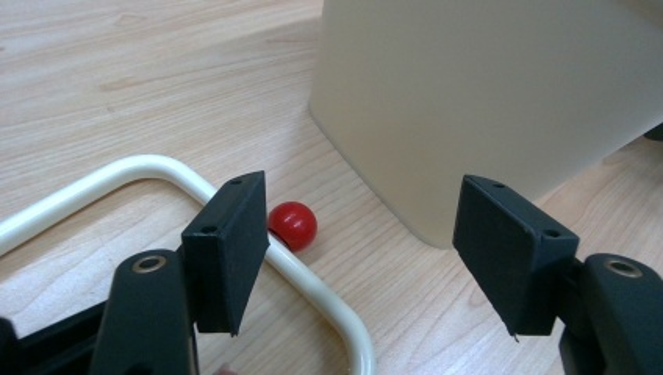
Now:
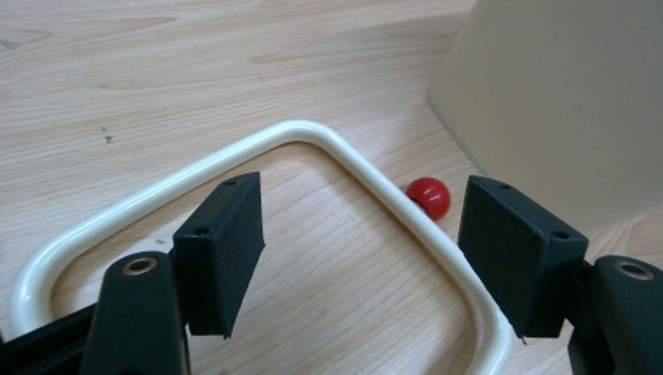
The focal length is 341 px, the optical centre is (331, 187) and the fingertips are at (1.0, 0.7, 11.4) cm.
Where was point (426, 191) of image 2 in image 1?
[286, 219]
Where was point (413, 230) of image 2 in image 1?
[274, 265]
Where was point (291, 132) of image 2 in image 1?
[132, 169]
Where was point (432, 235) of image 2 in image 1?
[291, 269]
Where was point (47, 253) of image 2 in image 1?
out of view
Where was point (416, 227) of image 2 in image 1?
[275, 261]
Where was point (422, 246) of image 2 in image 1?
[287, 281]
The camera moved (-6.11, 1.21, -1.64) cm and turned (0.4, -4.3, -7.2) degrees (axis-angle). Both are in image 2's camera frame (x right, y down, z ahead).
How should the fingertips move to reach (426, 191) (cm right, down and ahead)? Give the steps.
Match in image 1: (286, 219)
Lens distortion: small
With the camera's turn undone = (286, 219) rotated by (-0.4, 4.3, 7.2) degrees = (308, 217)
Parallax in x = 308 - 426 = -118 px
Pixels from centre = 308 - 331 = -23 px
Depth = (focal length * move right - pixels from centre * move ahead) / parallax = (341 * (-6.11) - (-23) * (-1.64)) / (-118) = (-2083.51 - 37.72) / (-118) = -2121.23 / (-118) = 18.0 cm
Right of the camera = (x - centre x) * depth / focal length = (426 - 331) * 18.0 / 341 = 5.0 cm
Down from the camera = (y - centre y) * depth / focal length = (191 - 187) * 18.0 / 341 = 0.2 cm
From the fingertips = (right, down, depth) - fingertips = (5.0, 0.2, 18.0) - (1.0, 0.7, 11.4) = (4.0, -0.5, 6.6) cm
Between the fingers? no
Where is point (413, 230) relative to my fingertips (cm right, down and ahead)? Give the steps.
Match in image 1: (274, 265)
Lens distortion: small
With the camera's turn undone = (274, 265) rotated by (-0.4, 4.3, 7.2) degrees = (291, 261)
Parallax in x = 291 - 413 = -122 px
Pixels from centre = 291 - 331 = -40 px
Depth = (focal length * move right - pixels from centre * move ahead) / parallax = (341 * (-6.11) - (-40) * (-1.64)) / (-122) = (-2083.51 - 65.6) / (-122) = -2149.11 / (-122) = 17.6 cm
Right of the camera = (x - centre x) * depth / focal length = (413 - 331) * 17.6 / 341 = 4.2 cm
Down from the camera = (y - centre y) * depth / focal length = (230 - 187) * 17.6 / 341 = 2.2 cm
From the fingertips = (right, down, depth) - fingertips = (4.2, 2.2, 17.6) - (1.0, 0.7, 11.4) = (3.2, 1.5, 6.2) cm
Between the fingers? no
